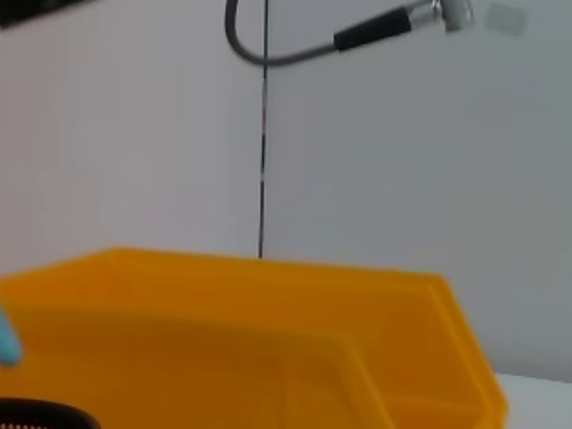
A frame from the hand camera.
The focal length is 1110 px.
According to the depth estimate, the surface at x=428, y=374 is 530 mm from the camera.
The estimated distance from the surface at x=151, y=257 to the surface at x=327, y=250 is 329 mm.
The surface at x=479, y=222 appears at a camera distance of 837 mm.
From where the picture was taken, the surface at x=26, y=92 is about 650 mm away.
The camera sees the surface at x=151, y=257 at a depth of 581 mm.
